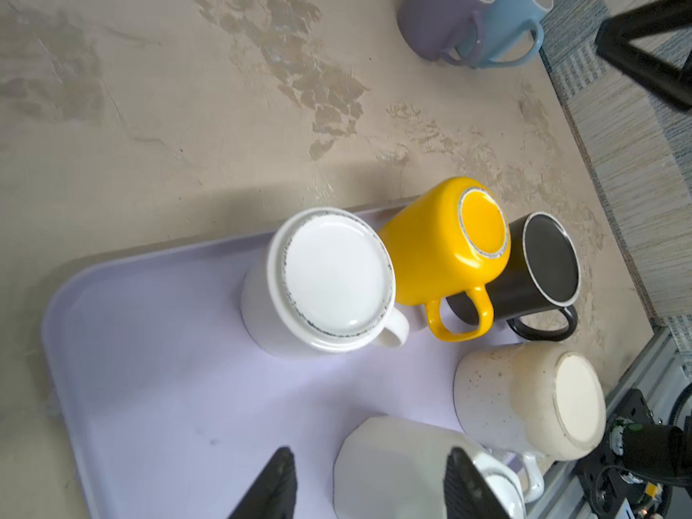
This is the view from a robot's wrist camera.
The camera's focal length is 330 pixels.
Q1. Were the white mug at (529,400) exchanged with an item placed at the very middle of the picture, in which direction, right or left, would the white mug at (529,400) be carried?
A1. left

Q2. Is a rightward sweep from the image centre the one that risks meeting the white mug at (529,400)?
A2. yes

